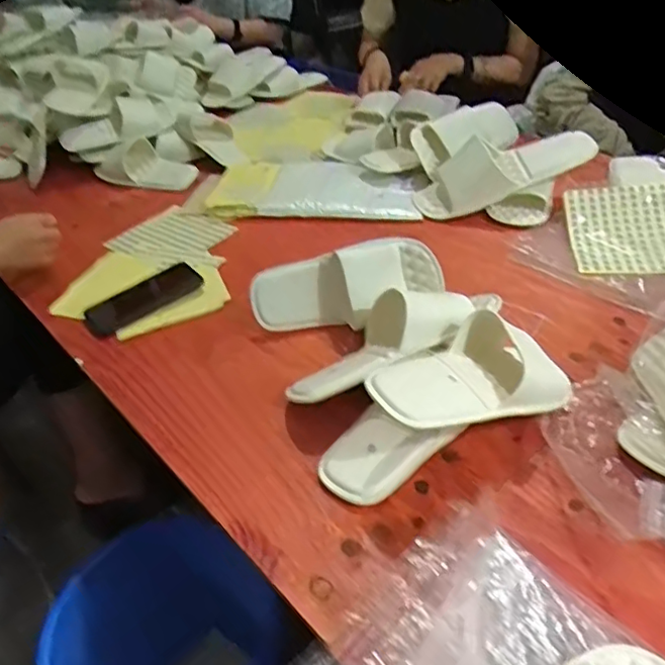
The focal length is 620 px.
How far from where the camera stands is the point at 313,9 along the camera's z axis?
7.493 ft

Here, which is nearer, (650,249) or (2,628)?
(650,249)

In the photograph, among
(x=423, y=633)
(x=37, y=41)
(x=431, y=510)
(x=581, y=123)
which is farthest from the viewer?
(x=37, y=41)

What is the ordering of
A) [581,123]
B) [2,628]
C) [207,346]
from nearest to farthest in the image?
[207,346]
[2,628]
[581,123]

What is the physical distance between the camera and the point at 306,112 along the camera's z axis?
1.38 m

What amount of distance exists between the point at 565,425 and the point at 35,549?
3.554 feet

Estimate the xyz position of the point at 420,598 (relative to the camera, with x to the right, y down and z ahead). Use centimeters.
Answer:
(6.9, 20.8, 48.4)

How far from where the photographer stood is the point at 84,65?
4.277 feet

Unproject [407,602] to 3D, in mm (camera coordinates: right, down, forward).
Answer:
(59, 211, 484)

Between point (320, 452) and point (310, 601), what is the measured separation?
150mm

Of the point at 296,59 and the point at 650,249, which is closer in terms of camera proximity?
the point at 650,249

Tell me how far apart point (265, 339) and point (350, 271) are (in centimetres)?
14.4

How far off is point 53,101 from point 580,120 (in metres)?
1.02

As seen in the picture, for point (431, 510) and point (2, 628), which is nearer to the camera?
point (431, 510)

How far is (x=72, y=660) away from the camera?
30.74 inches

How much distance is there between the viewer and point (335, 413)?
25.30 inches

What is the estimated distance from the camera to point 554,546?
1.722 feet

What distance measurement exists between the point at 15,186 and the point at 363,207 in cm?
77.6

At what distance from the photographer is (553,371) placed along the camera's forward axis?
0.61 meters

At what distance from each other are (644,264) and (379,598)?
573mm

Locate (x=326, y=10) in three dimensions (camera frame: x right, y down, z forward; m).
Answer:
(-0.021, -1.220, 2.350)

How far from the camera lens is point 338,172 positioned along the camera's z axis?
1.10 meters

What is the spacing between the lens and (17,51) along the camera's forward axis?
1242 millimetres
